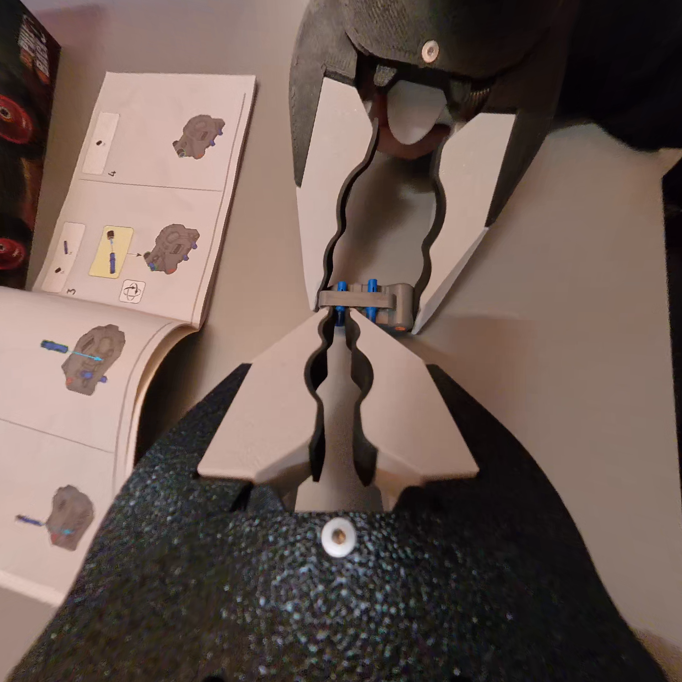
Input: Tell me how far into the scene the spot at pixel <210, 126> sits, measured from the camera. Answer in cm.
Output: 21.6cm
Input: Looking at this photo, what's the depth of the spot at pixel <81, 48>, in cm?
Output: 24.0cm
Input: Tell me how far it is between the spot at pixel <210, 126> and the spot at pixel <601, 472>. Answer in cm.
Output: 34.4cm
